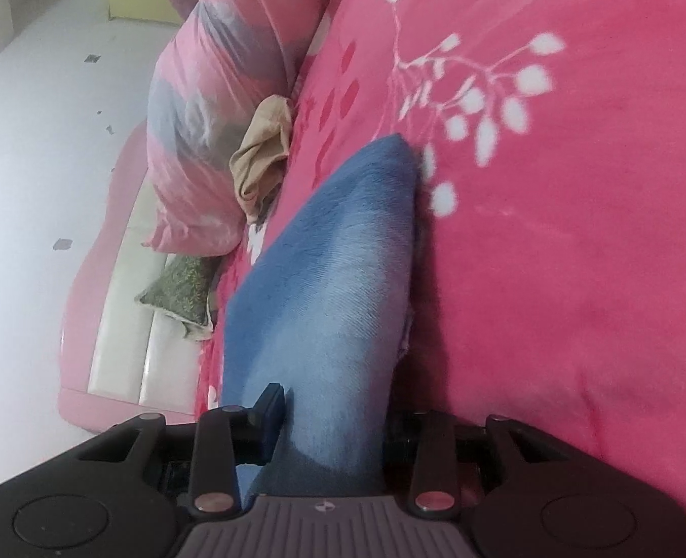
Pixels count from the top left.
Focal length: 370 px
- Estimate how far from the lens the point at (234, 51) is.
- Somewhere near 564 mm.
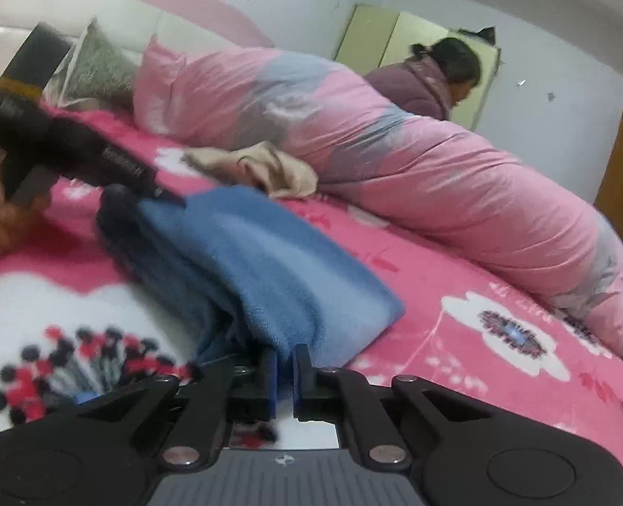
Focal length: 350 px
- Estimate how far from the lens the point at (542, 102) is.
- Somewhere near 2045 mm.
